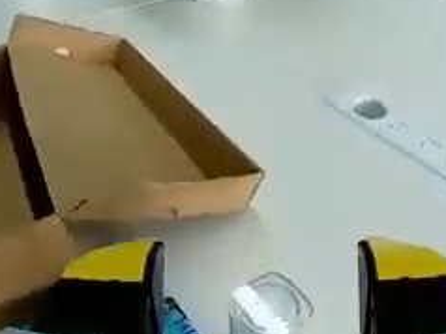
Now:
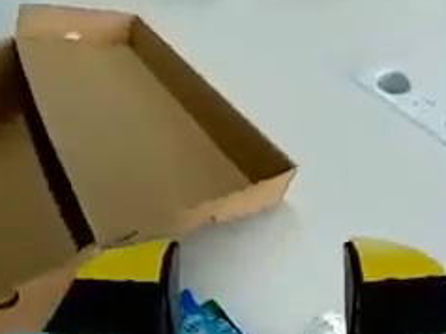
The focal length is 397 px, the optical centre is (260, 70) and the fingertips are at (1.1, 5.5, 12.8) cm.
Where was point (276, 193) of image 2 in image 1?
[242, 197]
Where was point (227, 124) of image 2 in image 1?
[202, 137]
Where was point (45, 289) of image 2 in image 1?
[3, 258]
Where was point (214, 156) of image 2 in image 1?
[188, 169]
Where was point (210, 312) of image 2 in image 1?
[168, 308]
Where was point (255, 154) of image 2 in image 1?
[225, 163]
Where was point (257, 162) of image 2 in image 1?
[225, 169]
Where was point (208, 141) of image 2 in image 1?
[185, 157]
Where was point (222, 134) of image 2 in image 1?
[197, 148]
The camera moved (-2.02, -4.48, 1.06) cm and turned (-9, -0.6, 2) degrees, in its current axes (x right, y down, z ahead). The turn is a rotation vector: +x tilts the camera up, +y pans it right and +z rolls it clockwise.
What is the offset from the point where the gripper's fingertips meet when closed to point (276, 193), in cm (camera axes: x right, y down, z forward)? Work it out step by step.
Same point in image 1: (242, 197)
Lens distortion: small
With the camera's turn undone = (242, 197) rotated by (9, 0.6, -2) degrees = (250, 131)
Disparity in y = 131 - 193 = -62 px
Pixels from centre = 131 - 70 = 61 px
Depth = (focal length * move down - pixels from centre * move ahead) / disparity = (397 * (-4.48) - 61 * 1.06) / (-62) = (-1778.56 - 64.66) / (-62) = -1843.22 / (-62) = 29.7 cm
Right of the camera ≈ 1.2 cm
Down from the camera ≈ 9.6 cm
From the fingertips = (right, down, depth) - fingertips = (1.2, 9.6, 29.7) - (1.1, 5.5, 12.8) = (0.1, 4.1, 16.9) cm
Between the fingers? no
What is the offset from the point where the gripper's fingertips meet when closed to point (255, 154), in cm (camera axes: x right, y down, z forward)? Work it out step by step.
Same point in image 1: (225, 163)
Lens distortion: small
With the camera's turn undone = (225, 163) rotated by (9, 0.6, -2) degrees = (232, 100)
Disparity in y = 100 - 154 = -54 px
Pixels from centre = 100 - 70 = 30 px
Depth = (focal length * move down - pixels from centre * move ahead) / disparity = (397 * (-4.48) - 30 * 1.06) / (-54) = (-1778.56 - 31.8) / (-54) = -1810.36 / (-54) = 33.5 cm
Right of the camera = (x - centre x) * depth / focal length = (255 - 260) * 33.5 / 397 = -0.4 cm
Down from the camera = (y - centre y) * depth / focal length = (154 - 70) * 33.5 / 397 = 7.1 cm
From the fingertips = (right, down, depth) - fingertips = (-0.4, 7.1, 33.5) - (1.1, 5.5, 12.8) = (-1.5, 1.6, 20.7) cm
Between the fingers? no
